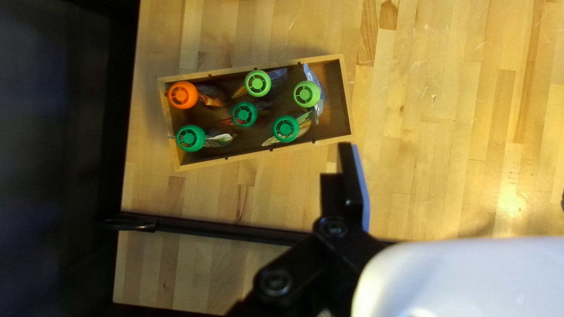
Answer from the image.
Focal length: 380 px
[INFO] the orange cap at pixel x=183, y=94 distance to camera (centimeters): 45
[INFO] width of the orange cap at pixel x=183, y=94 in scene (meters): 0.03
